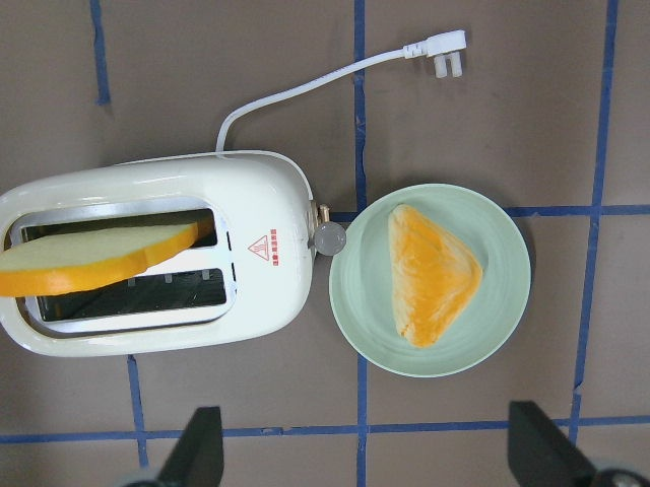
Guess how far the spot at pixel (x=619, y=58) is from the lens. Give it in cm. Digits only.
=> 44.2
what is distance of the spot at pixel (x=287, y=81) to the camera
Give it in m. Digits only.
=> 0.444
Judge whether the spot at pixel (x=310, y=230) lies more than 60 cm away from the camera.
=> no
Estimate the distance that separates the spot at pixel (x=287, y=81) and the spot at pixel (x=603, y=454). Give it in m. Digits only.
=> 0.530
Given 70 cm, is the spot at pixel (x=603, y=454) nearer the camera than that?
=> yes
